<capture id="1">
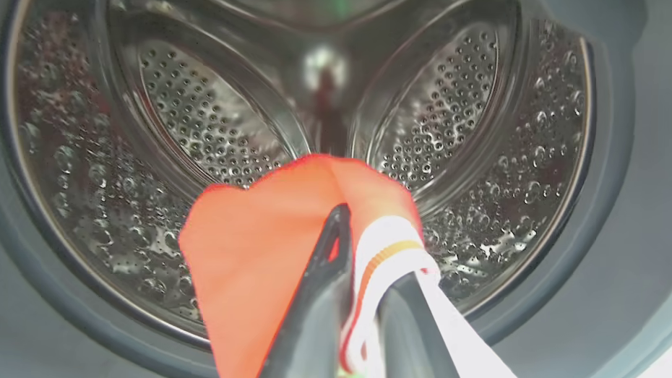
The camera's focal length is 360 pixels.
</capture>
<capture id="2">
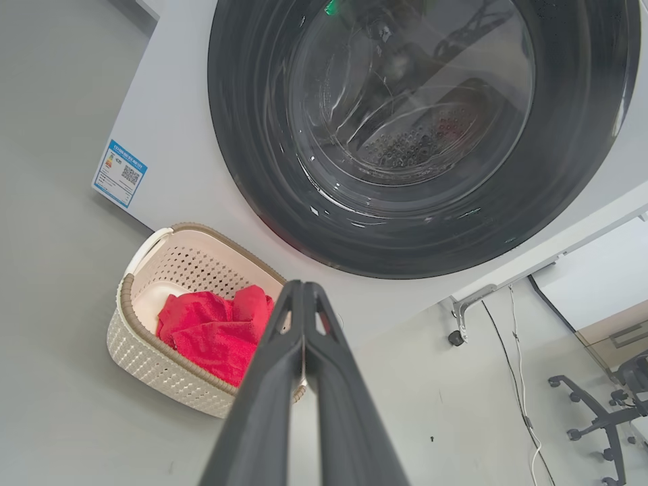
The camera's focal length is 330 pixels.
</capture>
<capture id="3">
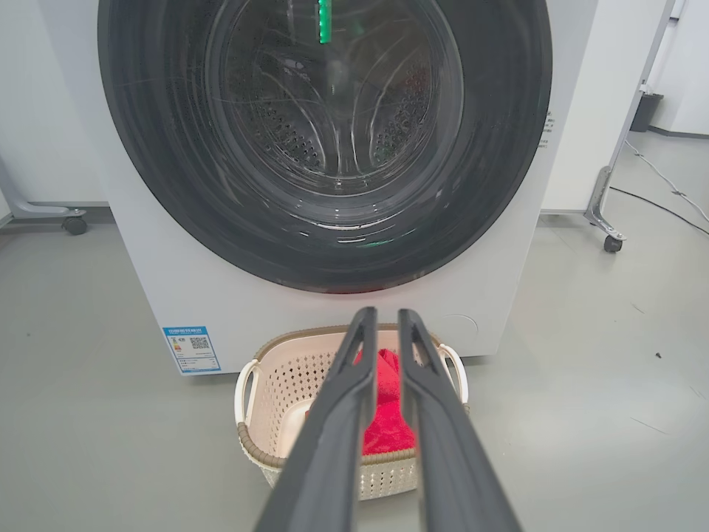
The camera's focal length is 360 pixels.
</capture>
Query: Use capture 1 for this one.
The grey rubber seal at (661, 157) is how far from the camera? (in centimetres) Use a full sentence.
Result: The camera is separated from the grey rubber seal at (661, 157) by 9.6 centimetres.
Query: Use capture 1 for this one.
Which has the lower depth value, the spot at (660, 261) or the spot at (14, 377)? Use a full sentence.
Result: Measured from the camera, the closer of the spot at (660, 261) and the spot at (14, 377) is the spot at (660, 261).
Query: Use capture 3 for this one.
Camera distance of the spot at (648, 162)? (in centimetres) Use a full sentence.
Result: The camera depth at the spot at (648, 162) is 188.8 centimetres.
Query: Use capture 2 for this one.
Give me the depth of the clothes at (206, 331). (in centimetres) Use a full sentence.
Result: From the lens, the clothes at (206, 331) are about 44.6 centimetres away.
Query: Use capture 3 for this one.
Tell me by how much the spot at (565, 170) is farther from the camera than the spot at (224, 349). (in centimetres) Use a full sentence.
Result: Along the optical axis, the spot at (565, 170) is offset behind the spot at (224, 349) by 45.1 centimetres.
